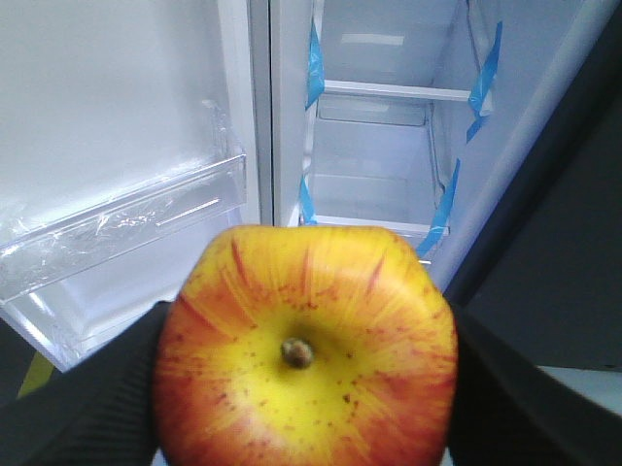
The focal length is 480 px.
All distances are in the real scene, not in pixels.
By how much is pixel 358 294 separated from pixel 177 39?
0.42 metres

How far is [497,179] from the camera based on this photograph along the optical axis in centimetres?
74.6

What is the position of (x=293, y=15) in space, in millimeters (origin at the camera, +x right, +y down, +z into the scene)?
(-18, -226, 540)

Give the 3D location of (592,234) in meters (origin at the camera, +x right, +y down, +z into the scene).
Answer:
(0.410, 0.026, 0.699)

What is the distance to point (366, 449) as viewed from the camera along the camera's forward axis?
3.31 inches

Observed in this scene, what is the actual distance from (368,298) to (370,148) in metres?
1.14

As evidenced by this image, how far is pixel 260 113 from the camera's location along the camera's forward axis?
572 mm

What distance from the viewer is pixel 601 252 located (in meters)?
0.73

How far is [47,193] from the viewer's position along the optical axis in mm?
492

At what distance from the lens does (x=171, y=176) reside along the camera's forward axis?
0.56 meters

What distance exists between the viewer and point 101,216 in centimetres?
45.6

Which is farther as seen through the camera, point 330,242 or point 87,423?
point 330,242

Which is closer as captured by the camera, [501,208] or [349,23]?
[501,208]

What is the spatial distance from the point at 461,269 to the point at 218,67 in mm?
642

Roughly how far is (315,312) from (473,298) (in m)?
0.87

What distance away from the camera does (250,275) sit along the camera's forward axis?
94 mm

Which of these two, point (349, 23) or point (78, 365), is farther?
point (349, 23)

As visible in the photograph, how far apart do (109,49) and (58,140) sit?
102 millimetres

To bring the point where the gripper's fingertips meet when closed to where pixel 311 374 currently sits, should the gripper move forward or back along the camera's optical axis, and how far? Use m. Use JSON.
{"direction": "back", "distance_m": 0.027}

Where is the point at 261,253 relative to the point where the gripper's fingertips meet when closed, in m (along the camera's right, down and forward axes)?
(-0.009, -0.023, -0.025)

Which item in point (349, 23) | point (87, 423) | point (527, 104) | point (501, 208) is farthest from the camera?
point (349, 23)

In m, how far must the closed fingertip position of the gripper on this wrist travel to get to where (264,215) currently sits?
0.62

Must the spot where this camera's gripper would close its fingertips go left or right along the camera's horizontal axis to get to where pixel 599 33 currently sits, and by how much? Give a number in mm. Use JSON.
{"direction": "right", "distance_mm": 317}

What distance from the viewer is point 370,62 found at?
112.9cm

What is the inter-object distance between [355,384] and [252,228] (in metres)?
0.04

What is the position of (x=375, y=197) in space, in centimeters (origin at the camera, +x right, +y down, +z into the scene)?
(17.5, -5.0, 125.5)

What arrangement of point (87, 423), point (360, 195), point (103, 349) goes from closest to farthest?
point (87, 423) < point (103, 349) < point (360, 195)
